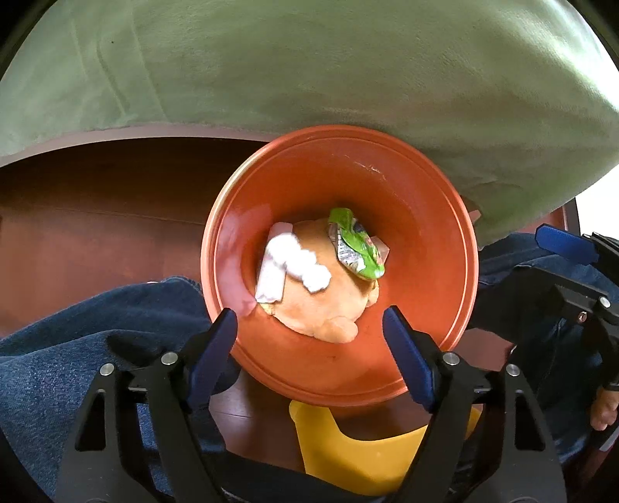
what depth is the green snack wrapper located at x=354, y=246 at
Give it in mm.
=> 310 millimeters.
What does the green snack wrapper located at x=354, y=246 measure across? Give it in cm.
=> 5.1 centimeters.
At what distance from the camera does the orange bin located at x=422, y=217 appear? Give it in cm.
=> 24.8 centimeters.
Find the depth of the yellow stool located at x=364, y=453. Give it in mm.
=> 220 millimeters.
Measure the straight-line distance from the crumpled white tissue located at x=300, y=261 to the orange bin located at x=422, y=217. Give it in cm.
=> 16.1 centimeters.
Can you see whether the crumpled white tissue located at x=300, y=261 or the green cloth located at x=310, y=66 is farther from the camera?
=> The crumpled white tissue.
